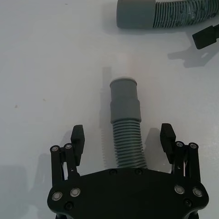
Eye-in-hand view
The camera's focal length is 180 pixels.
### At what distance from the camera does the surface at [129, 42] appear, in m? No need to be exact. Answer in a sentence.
Measured from the camera, the surface at [129, 42] is 0.20 m away.

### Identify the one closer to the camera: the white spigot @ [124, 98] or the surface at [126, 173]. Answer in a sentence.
Between the white spigot @ [124, 98] and the surface at [126, 173], the lens is nearest to the surface at [126, 173].

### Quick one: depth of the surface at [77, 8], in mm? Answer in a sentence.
The camera sees the surface at [77, 8] at a depth of 214 mm.

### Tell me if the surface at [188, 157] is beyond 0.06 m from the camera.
yes

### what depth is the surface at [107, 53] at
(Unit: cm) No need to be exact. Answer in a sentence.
The surface at [107, 53] sits 20 cm from the camera.

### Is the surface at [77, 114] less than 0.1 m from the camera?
no

